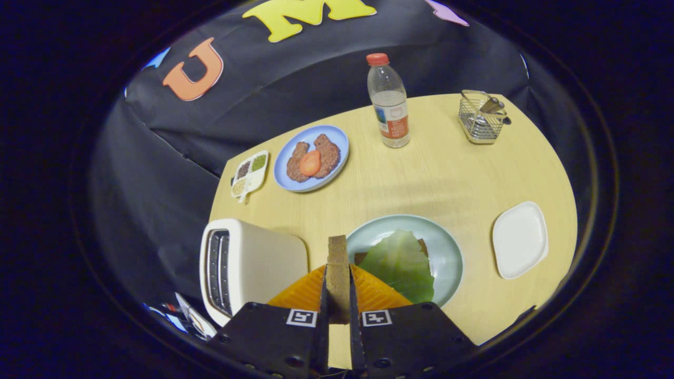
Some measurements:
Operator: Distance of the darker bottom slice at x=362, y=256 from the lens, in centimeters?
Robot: 25.0 cm.
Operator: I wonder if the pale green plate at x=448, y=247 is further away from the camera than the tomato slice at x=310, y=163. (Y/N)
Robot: N.
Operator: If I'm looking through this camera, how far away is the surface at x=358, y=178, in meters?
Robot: 0.346 m.
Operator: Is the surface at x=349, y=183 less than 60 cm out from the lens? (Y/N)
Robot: Y.
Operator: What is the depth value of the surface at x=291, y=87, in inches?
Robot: 17.8 in.
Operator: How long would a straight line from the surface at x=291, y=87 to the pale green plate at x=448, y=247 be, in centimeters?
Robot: 65.5 cm.
